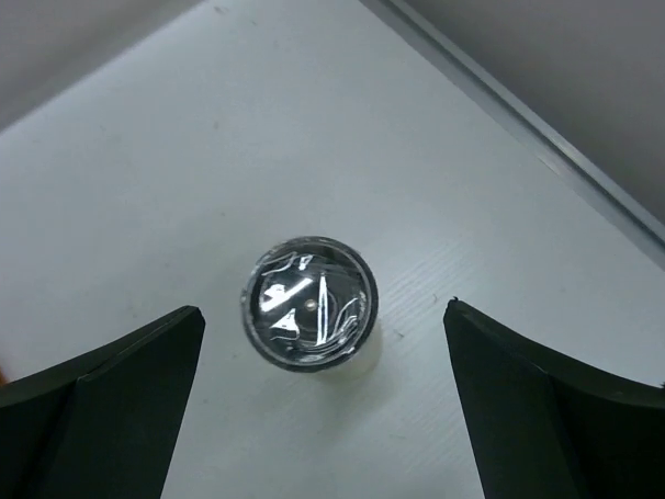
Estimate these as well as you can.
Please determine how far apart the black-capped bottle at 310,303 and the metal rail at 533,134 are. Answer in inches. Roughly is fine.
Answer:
11 inches
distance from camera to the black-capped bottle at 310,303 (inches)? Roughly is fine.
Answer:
8 inches
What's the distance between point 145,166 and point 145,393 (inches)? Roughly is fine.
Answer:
13 inches
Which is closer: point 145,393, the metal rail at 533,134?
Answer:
point 145,393
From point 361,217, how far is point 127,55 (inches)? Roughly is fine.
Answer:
12 inches
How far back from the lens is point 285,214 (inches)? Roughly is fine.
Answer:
14 inches
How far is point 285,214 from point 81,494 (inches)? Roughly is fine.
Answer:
11 inches
